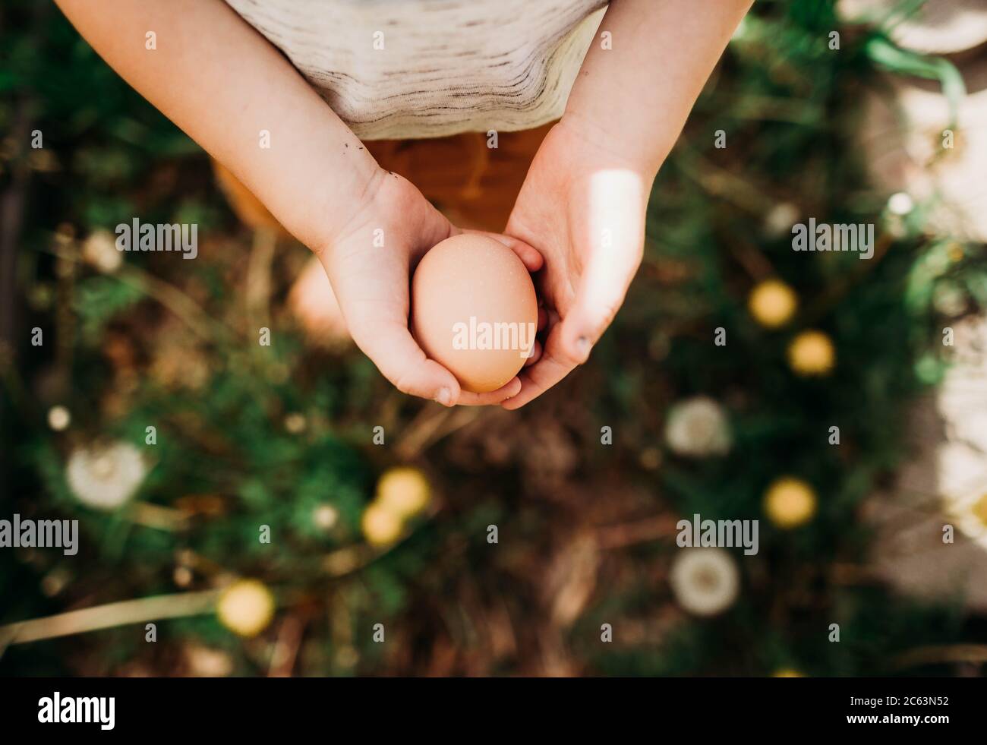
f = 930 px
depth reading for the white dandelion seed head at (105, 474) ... 50.5 centimeters
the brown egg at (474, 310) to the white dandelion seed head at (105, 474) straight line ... 28.2 centimeters
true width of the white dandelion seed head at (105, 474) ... 4.3 centimeters
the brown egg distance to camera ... 32.5 centimeters
